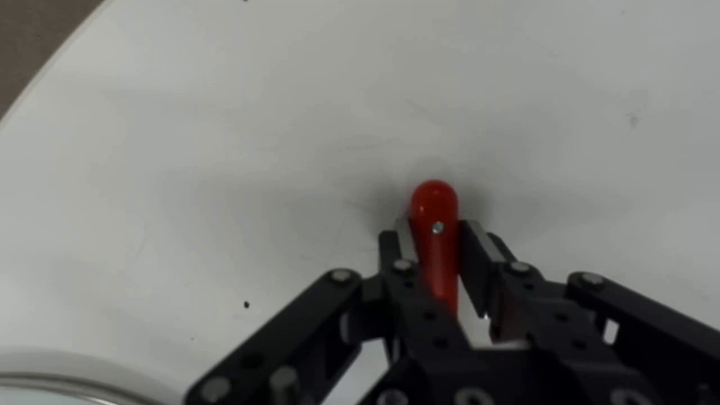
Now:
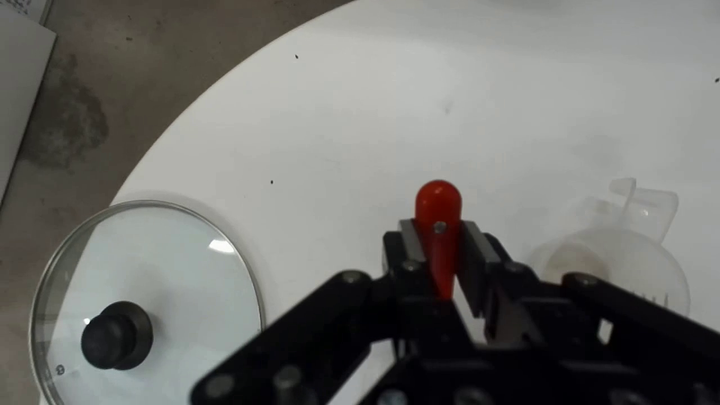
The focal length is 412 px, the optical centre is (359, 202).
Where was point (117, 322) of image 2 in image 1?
out of view
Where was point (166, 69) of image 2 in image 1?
out of view
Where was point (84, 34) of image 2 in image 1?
out of view
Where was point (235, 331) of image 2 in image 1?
out of view
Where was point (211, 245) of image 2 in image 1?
out of view
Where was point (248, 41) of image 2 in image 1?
out of view
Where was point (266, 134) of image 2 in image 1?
[193, 211]
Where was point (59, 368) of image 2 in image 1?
out of view
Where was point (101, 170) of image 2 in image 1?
out of view
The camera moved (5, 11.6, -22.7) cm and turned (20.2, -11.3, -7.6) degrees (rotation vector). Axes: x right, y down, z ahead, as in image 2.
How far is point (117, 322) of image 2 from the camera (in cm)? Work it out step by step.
In image 1: out of view, so can't triangulate
Depth ≈ 33.2 cm
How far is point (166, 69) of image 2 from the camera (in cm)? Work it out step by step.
In image 1: out of view, so can't triangulate
Depth ≈ 124.4 cm
